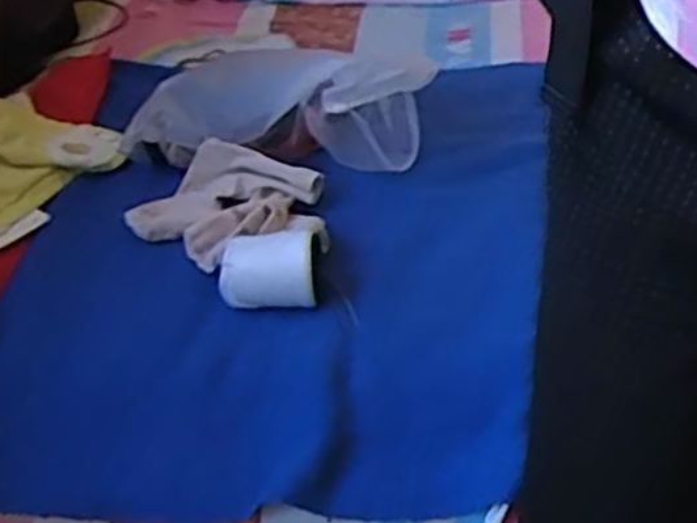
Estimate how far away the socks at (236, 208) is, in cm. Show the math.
Edges: (125, 214), (328, 245)
Real size ≈ 21.4 cm
Apparent size = √((328 - 125)² + (245 - 214)²) = 205 px
Focal length ≈ 900 px
Depth = focal length × real size / apparent size = 900 × 21.4 / 205 = 94.0 cm
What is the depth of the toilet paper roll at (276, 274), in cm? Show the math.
Edges: (219, 269), (315, 269)
Real size ≈ 9.3 cm
Apparent size = 315 - 219 = 96 px
Depth = focal length × real size / apparent size = 900 × 9.3 / 96 = 87.2 cm
